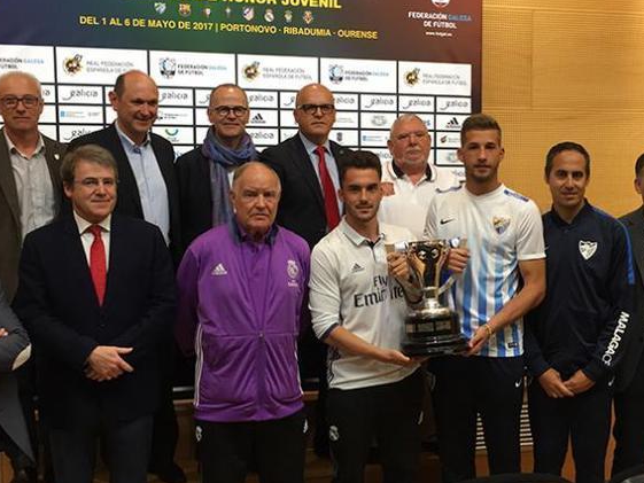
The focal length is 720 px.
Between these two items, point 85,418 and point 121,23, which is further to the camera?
point 121,23

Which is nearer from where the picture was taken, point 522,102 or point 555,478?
point 555,478

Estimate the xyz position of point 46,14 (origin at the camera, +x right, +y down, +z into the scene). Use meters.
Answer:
(-1.65, -1.36, 4.35)

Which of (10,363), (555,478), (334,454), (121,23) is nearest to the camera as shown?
(555,478)

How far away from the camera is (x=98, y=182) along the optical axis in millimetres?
2429

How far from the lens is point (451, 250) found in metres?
2.53

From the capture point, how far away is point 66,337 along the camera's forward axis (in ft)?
7.70

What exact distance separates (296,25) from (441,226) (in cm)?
254

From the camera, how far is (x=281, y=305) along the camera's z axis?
2.51m

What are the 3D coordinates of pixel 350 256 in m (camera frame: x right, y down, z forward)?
(0.10, 0.05, 2.56)

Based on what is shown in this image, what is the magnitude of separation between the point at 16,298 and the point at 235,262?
2.41ft

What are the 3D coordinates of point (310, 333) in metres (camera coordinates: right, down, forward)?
(-0.05, 0.39, 3.03)

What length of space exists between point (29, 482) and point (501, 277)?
2.11 m

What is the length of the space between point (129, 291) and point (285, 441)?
2.49 feet

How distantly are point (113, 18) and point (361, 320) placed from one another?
2.90m

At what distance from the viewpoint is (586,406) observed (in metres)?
2.72

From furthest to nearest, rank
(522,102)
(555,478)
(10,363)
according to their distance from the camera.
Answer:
(522,102) → (10,363) → (555,478)

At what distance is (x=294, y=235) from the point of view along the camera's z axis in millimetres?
2675

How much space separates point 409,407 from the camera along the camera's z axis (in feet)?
8.78

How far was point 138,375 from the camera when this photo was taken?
249 cm

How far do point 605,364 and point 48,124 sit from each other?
3518 mm

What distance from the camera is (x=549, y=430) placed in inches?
108

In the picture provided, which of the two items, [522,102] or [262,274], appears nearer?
[262,274]
